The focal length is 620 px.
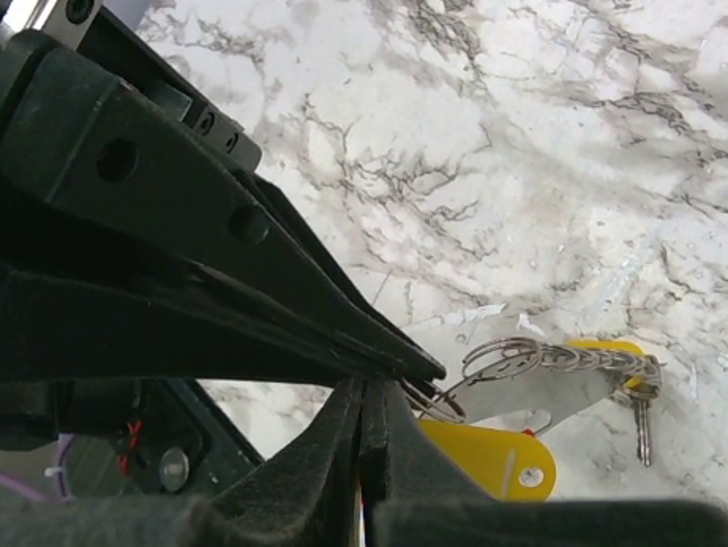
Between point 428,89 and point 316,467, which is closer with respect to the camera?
point 316,467

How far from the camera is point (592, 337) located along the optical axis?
1.019ft

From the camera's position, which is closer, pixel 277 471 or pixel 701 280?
pixel 277 471

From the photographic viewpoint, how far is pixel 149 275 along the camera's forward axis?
0.121 metres

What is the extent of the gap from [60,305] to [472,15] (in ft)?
1.176

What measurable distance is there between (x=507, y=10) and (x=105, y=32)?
0.312 meters

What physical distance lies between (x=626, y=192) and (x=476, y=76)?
0.123m

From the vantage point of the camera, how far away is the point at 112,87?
3.59 inches

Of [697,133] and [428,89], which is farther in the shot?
[428,89]

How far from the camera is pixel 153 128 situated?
100 millimetres

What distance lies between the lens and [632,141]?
1.056 ft

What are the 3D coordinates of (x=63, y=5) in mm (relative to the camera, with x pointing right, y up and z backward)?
(-47, 41, -101)

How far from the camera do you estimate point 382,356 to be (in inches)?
6.21

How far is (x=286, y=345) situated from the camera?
0.141m

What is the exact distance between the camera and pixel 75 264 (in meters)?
0.109

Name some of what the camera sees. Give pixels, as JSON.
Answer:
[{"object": "yellow tag", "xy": [488, 462]}]

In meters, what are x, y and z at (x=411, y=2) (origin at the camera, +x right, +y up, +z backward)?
(0.032, 0.181, -0.427)

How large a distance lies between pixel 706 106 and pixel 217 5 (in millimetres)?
407
